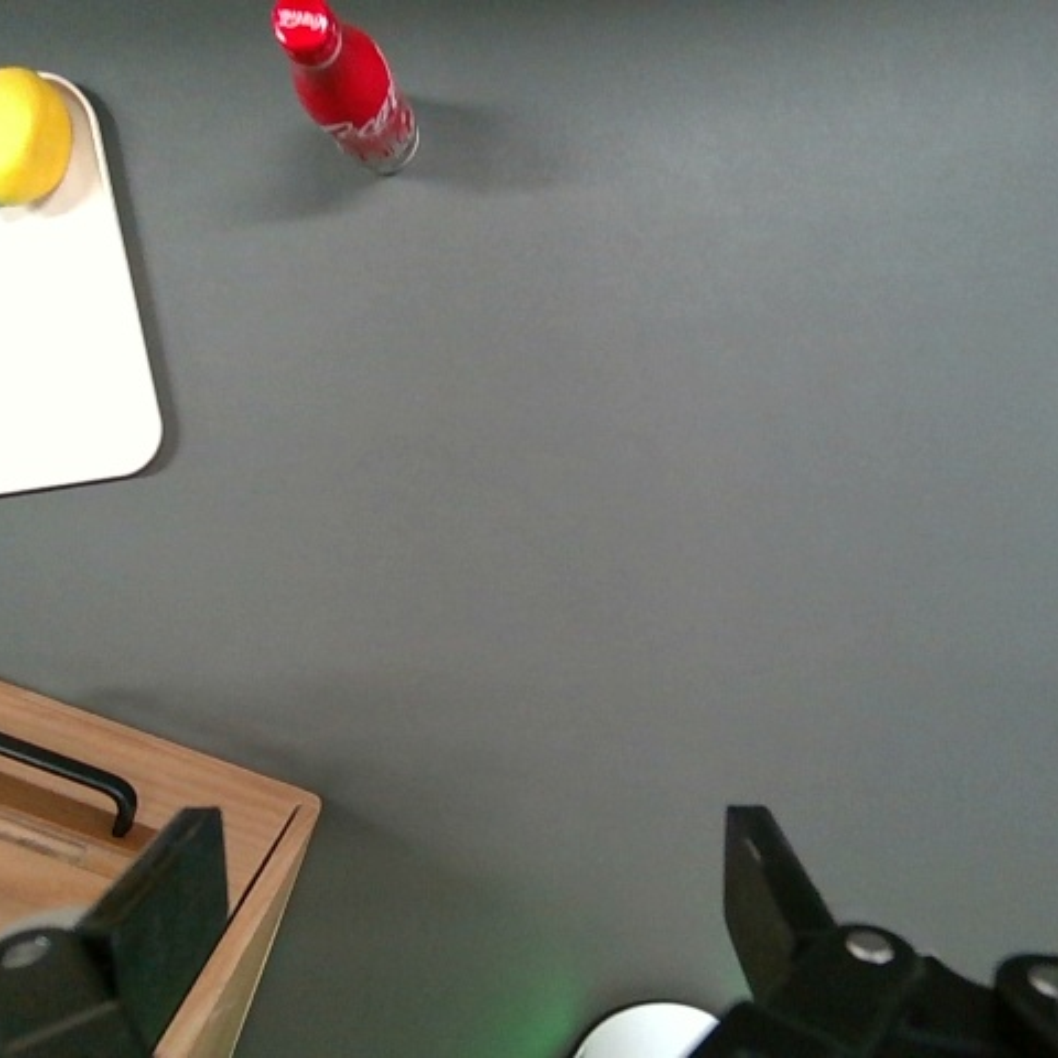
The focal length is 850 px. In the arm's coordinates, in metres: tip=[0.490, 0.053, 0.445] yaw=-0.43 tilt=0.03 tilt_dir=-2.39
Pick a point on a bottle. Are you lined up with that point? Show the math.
Bottle: pixel (340, 71)
Going straight down, the gripper lands at: (515, 507)
Error right in the image ≈ -0.079 m
Error up in the image ≈ 0.237 m
Image right, in the arm's axes = (cos(yaw), sin(yaw)) = (cos(-0.43), sin(-0.43)) = (0.909, -0.417)
Image up, in the arm's axes = (-sin(yaw), cos(yaw)) = (0.417, 0.909)
Move = error right · image right + error up · image up = -0.079 · (0.909, -0.417) + 0.237 · (0.417, 0.909) = (0.027, 0.248) m
New position = tip + move = (0.490, 0.053) + (0.027, 0.248) = (0.517, 0.301) m
Length of the move = √(0.027² + 0.248²) = 0.249 m
Lined up (within 0.02 m)? 0.249 ≥ 0.02, so no
